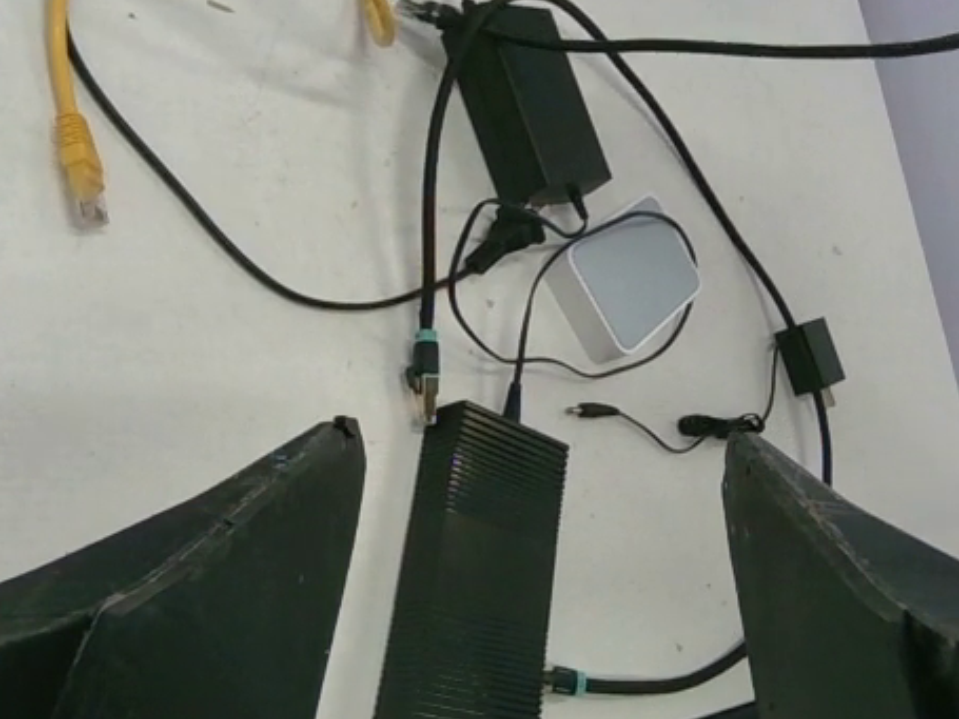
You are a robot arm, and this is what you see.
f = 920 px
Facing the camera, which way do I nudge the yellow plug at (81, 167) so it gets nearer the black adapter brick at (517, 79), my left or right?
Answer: Left.
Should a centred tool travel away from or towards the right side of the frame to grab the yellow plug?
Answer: Away from.
